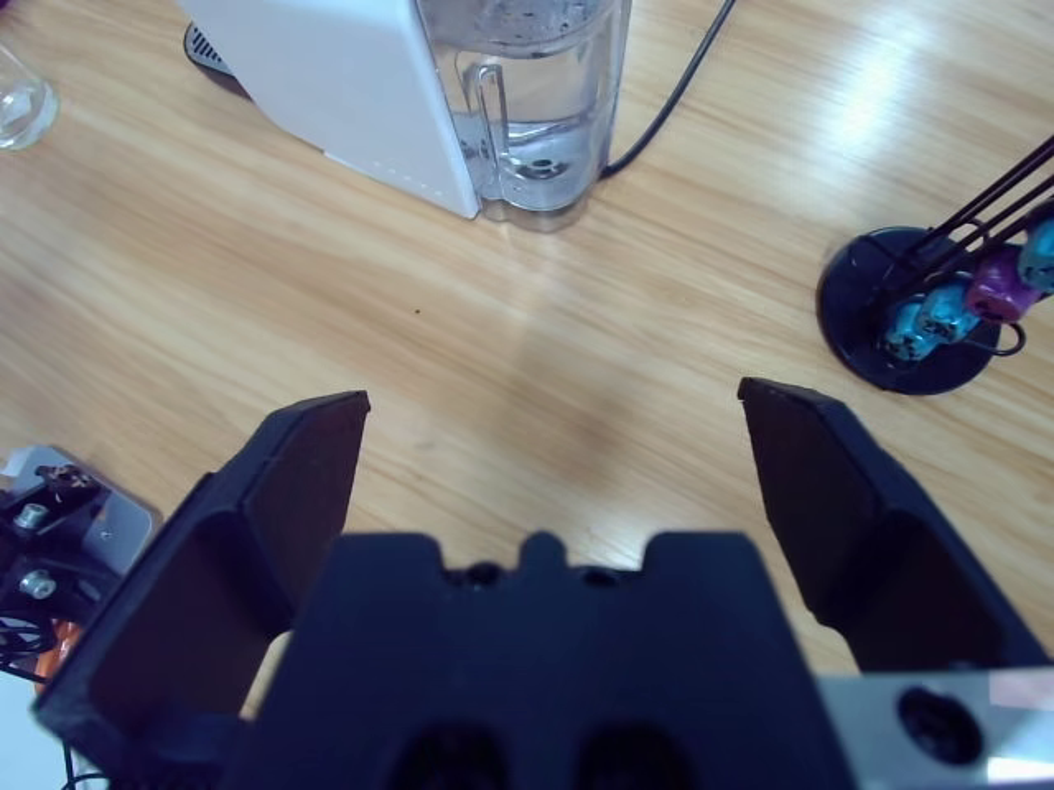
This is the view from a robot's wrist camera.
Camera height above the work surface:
0.307 meters.
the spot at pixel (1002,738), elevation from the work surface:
0.258 meters.
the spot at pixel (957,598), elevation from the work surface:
0.239 meters.
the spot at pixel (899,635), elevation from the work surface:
0.228 meters.
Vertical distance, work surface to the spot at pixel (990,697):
0.256 meters.
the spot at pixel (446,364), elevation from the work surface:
0.000 meters.
